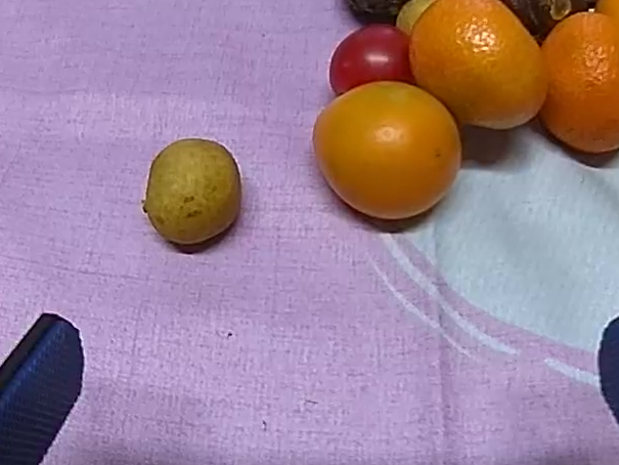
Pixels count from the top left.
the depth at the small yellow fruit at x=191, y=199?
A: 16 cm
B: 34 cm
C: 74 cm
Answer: A: 16 cm
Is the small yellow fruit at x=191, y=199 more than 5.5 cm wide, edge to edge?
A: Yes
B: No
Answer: B: No
